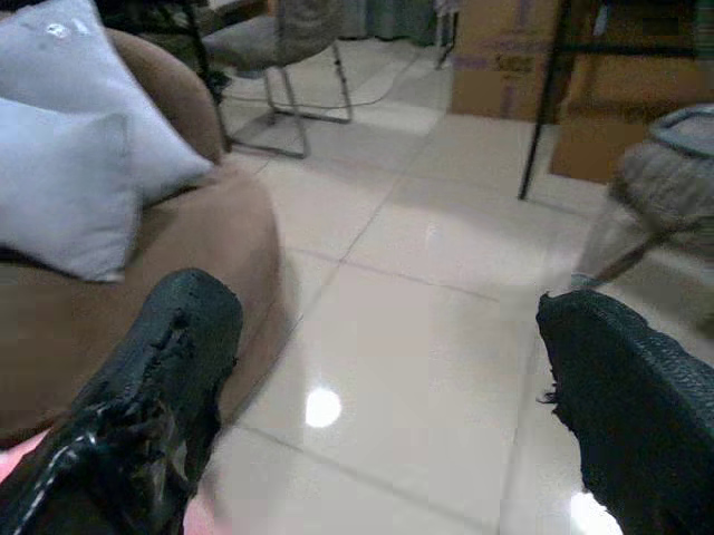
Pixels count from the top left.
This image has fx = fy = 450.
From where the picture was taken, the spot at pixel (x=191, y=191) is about ninety-one centimetres away.
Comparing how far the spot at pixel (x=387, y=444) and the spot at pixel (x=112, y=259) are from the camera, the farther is the spot at pixel (x=387, y=444).
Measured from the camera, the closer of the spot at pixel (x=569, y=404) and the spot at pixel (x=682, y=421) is the spot at pixel (x=682, y=421).
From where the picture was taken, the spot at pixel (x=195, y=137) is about ninety-eight centimetres away.
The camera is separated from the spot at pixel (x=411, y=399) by ninety-seven centimetres.
